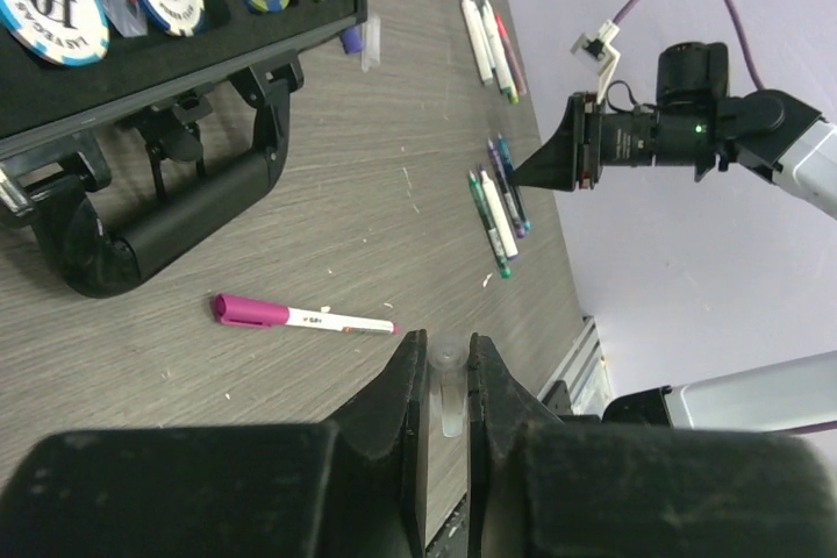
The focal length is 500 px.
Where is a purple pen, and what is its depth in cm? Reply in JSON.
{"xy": [492, 150], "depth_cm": 56.8}
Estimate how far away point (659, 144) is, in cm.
50.9
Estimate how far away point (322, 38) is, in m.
0.28
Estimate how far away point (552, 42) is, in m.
0.71
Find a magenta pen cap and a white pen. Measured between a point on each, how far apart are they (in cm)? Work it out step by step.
Magenta pen cap: at (242, 313), depth ~ 25.6 cm
White pen: at (495, 208), depth ~ 54.4 cm
Offset in the image plane ~ 18.1 cm
Depth offset = 54.4 - 25.6 = 28.8 cm
Straight-line distance = sqrt(offset in the image plane**2 + depth offset**2) = sqrt(18.1**2 + 28.8**2) = 34.0 cm
